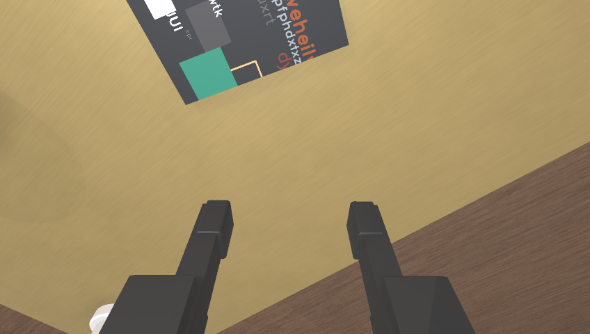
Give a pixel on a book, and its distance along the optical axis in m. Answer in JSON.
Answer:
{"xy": [236, 39], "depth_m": 0.261}

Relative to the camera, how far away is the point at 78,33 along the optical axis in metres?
0.265

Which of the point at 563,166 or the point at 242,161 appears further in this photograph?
the point at 563,166

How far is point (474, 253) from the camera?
5.746 ft

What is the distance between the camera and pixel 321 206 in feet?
1.252

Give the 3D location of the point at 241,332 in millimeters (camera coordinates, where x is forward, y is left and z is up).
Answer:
(2128, 406, -1264)

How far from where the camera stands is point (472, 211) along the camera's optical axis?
5.160ft

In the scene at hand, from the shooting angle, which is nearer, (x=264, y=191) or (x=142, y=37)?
(x=142, y=37)

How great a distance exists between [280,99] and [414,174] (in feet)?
0.646

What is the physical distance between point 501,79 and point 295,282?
39.6 centimetres

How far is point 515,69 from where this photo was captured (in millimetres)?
295

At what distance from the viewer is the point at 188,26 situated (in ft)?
0.836

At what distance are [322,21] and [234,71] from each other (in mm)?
96

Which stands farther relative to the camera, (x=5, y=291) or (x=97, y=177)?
(x=5, y=291)

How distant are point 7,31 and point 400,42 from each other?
37.5cm

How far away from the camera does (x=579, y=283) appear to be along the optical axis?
194.2cm

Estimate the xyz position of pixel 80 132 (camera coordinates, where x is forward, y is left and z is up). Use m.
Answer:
(0.316, 0.243, 0.039)

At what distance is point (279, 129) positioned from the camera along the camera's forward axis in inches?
12.66
